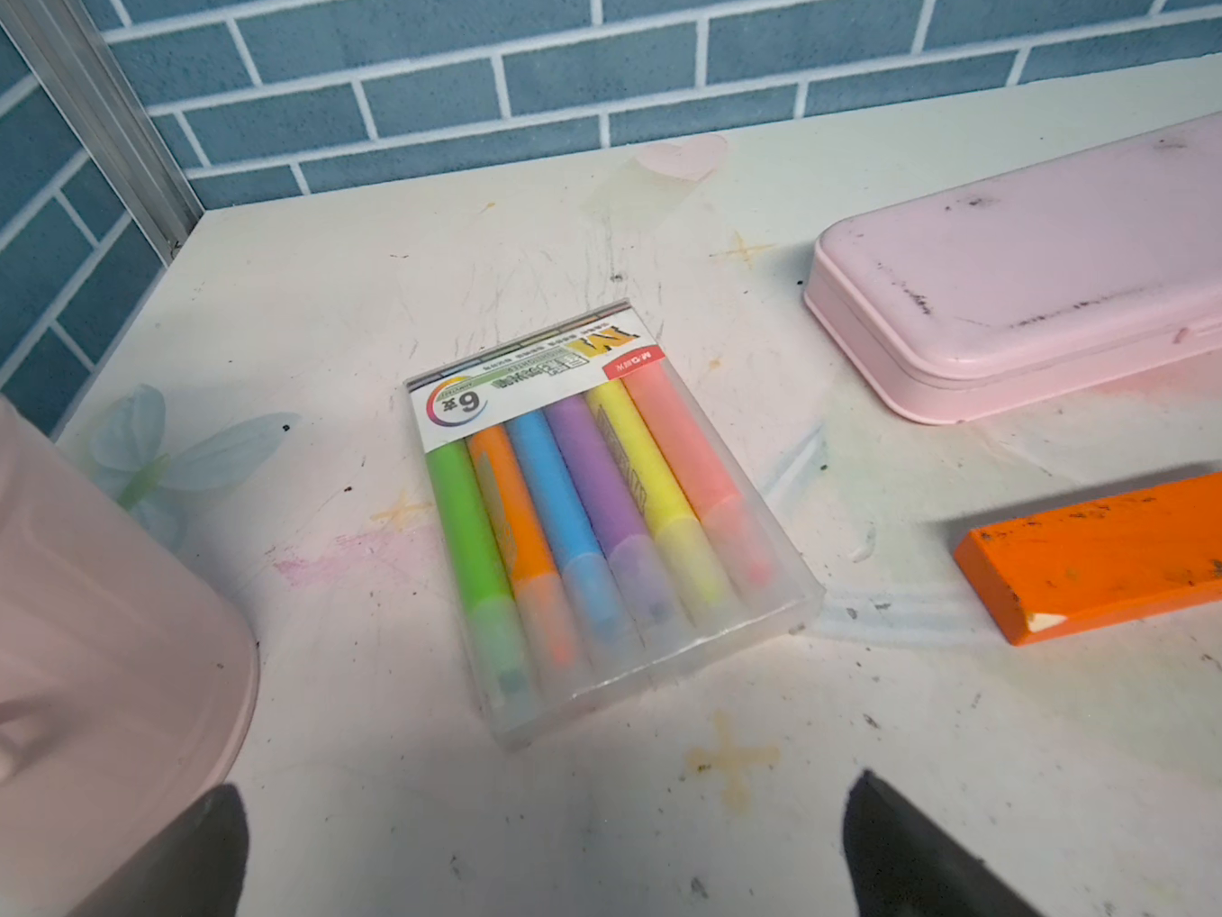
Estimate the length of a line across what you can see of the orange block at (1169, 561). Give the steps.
Actual size ~ 3.2 cm
Edge pixels: (1153, 487), (1180, 609)
Size in pixels = sqrt((1180 - 1153)**2 + (609 - 487)**2) = 125 px
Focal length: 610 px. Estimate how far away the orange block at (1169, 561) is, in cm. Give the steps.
Distance = focal length * actual size / size in pixels = 610 * 3.2 / 125 = 15.6 cm
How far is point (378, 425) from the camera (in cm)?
25.8
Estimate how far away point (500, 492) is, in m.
0.206
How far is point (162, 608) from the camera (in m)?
0.158
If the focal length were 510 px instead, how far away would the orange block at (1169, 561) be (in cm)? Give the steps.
Distance = focal length * actual size / size in pixels = 510 * 3.2 / 125 = 13.1 cm
